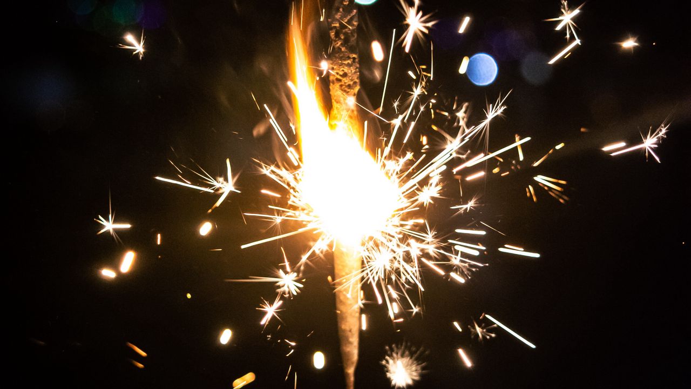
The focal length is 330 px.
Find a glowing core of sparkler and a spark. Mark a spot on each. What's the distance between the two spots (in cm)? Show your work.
Glowing core of sparkler: at (337, 171), depth ~ 3.7 cm
Spark: at (211, 183), depth ~ 4.0 cm
Gap in the image plane ~ 1.5 cm
Depth gap = 4.0 - 3.7 = 0.3 cm
Straight-line distance = sqrt(gap in the image plane**2 + depth gap**2) = sqrt(1.5**2 + 0.3**2) = 1.5 cm
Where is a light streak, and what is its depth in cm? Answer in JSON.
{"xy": [510, 331], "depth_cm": 4.3}
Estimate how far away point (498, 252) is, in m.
0.042
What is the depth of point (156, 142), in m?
0.039
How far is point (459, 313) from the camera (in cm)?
4.3
